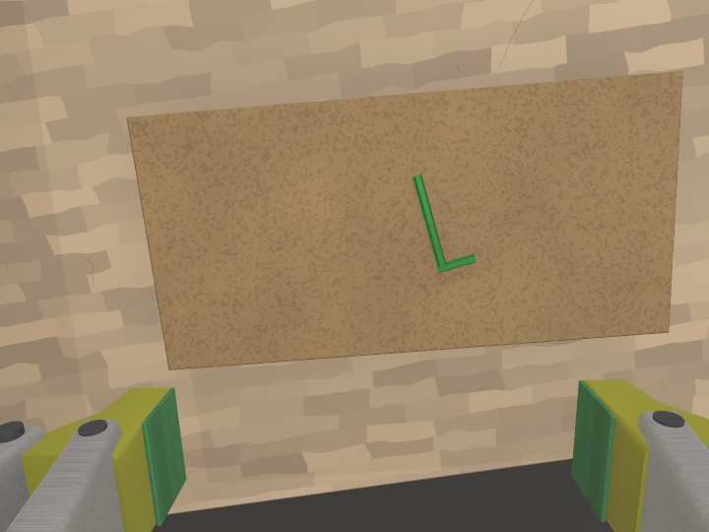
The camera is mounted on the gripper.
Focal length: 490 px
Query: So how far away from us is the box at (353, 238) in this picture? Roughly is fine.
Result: It's about 21 cm away.
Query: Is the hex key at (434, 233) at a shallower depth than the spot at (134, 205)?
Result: Yes.
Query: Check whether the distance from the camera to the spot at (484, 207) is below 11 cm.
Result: No.
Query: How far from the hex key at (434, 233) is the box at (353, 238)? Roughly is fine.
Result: It's about 4 cm.
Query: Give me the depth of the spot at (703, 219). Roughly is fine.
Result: It's 25 cm away.
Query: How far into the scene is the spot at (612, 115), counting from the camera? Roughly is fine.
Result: Somewhere near 20 cm.
